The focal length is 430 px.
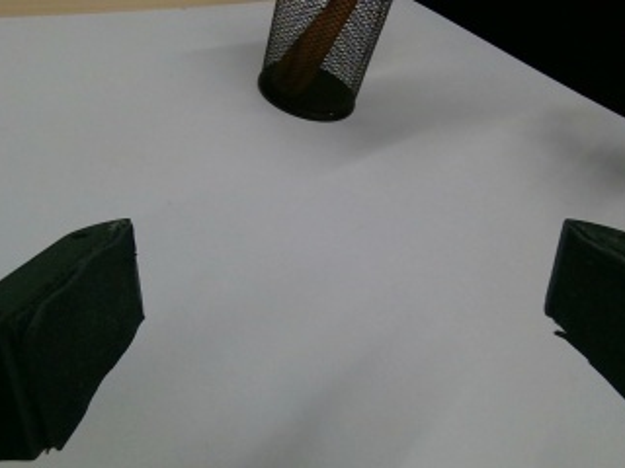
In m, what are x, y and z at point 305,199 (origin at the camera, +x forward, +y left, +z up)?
(0.265, 0.004, 0.021)

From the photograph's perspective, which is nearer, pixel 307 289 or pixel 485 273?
pixel 307 289

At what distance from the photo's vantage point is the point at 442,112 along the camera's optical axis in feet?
1.32

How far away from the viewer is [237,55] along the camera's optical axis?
37.3 centimetres

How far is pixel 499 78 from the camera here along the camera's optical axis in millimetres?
508

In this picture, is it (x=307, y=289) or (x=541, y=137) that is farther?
(x=541, y=137)

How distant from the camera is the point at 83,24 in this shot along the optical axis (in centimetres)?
34.3

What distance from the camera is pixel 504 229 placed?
0.30m

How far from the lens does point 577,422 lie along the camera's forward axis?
204 millimetres

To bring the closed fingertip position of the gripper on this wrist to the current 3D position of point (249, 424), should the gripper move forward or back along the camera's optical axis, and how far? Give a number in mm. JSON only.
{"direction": "forward", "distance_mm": 53}

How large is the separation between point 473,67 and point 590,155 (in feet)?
0.57

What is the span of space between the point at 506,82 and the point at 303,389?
47.2 centimetres

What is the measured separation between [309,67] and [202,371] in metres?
0.22

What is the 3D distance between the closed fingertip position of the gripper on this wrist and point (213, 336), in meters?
0.10

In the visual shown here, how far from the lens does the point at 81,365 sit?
0.231 ft

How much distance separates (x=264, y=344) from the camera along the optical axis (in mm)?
190

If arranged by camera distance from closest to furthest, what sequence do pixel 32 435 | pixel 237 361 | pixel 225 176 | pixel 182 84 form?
pixel 32 435, pixel 237 361, pixel 225 176, pixel 182 84

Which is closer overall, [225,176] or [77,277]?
[77,277]

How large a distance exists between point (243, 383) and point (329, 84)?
0.23 meters

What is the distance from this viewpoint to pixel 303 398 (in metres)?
0.18

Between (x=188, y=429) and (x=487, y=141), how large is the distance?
345 millimetres

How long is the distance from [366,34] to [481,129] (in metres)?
0.17

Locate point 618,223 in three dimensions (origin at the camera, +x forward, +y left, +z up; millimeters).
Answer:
(347, -254, 9)

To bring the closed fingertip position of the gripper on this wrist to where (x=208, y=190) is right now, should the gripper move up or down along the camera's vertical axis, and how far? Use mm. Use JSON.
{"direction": "up", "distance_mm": 28}

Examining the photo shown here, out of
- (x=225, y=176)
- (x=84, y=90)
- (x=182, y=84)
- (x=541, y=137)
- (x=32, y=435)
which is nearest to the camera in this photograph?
(x=32, y=435)

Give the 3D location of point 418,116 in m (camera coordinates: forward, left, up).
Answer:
(0.384, -0.097, 0.107)

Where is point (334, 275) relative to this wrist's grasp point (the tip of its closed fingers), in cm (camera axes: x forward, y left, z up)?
(11.7, -0.1, -2.1)
